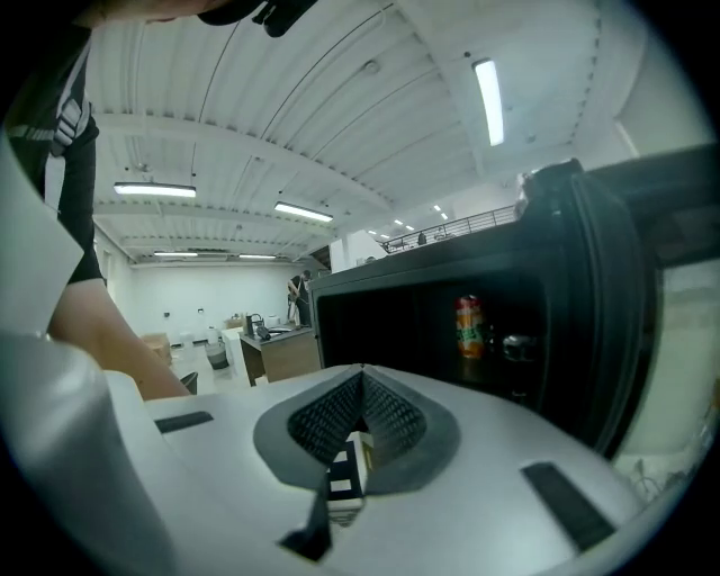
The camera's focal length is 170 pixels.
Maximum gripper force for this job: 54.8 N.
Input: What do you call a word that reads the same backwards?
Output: A palindrome
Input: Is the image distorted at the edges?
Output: Yes, it has a wide fisheye look with curved lines and black corners.
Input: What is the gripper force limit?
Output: The gripper force limit is 54.8 N.
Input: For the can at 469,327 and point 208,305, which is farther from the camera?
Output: point 208,305
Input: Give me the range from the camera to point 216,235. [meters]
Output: 3.47
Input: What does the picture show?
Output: A fisheye view over a pale gripper shows a dark open compartment holding an orange and green can, in a white room with ceiling lights and people.
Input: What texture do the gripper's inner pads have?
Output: They have a dark, mesh-like textured pattern.
